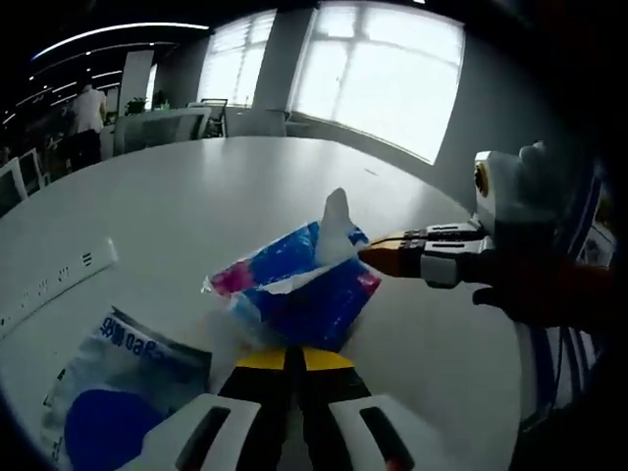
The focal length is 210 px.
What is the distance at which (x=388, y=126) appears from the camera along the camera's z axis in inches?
64.84

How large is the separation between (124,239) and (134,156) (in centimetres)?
51.6

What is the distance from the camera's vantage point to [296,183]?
43.0 centimetres

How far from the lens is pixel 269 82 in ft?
7.011

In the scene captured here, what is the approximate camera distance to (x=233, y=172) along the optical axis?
42.2 centimetres

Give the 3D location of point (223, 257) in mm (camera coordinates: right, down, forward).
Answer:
(-87, 8, 217)

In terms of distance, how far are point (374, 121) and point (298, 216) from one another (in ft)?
6.558

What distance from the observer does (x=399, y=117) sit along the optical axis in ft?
5.011

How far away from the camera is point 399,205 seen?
477 mm

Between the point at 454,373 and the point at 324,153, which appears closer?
the point at 454,373

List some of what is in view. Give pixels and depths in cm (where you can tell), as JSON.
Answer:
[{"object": "white power strip", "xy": [54, 280]}, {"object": "white round table", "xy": [196, 196], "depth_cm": 30.9}]

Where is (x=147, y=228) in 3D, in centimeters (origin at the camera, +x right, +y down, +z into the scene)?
(-21.1, -3.0, 22.5)

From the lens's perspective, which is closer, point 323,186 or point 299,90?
point 323,186

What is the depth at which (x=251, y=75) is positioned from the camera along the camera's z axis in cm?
222.7

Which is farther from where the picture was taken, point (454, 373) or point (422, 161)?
point (422, 161)

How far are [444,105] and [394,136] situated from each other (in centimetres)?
62.5

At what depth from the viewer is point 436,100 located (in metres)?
1.210

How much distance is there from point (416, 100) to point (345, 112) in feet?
2.582
